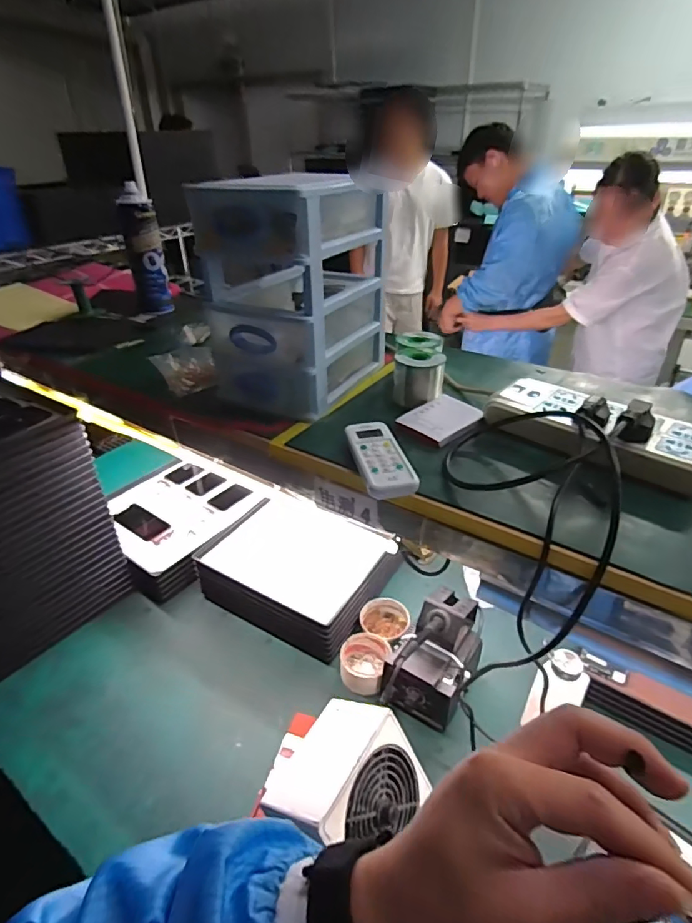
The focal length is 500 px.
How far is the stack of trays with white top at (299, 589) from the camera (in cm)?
97.8
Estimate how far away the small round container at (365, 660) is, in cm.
83.7
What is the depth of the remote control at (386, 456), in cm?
51.5
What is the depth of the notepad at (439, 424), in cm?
59.5
